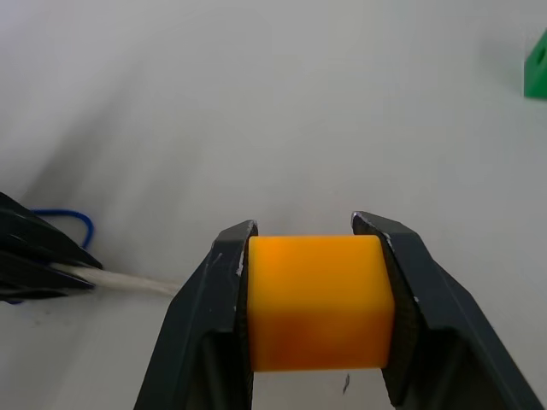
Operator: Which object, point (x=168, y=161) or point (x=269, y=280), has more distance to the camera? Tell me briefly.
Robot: The more distant is point (x=168, y=161).
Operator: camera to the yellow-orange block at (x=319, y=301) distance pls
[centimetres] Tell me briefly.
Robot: 6.6 centimetres from the camera.
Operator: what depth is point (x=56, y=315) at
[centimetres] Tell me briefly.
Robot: 14.1 centimetres from the camera.
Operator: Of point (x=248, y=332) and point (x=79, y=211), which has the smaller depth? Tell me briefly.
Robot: That would be point (x=248, y=332).
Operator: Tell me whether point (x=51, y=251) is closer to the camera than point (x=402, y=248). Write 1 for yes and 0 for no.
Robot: 0
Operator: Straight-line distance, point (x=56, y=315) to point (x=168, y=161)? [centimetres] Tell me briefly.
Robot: roughly 8.9 centimetres
